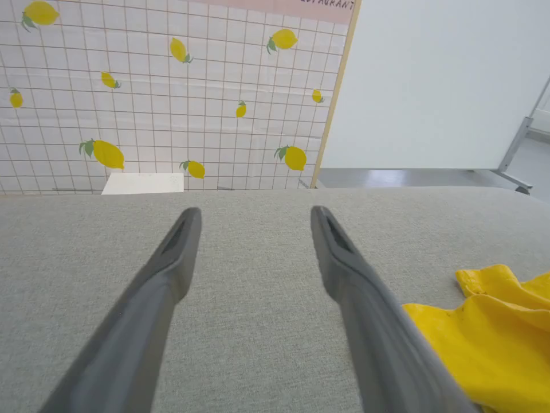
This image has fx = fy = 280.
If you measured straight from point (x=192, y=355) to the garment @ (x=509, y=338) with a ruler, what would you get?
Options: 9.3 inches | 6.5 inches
9.3 inches
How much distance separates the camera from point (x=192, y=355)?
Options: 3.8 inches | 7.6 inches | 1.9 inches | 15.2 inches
7.6 inches
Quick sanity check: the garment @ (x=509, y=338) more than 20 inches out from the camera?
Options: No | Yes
No
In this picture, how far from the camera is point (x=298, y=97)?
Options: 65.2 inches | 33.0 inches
33.0 inches
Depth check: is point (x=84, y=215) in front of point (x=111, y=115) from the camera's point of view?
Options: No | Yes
Yes
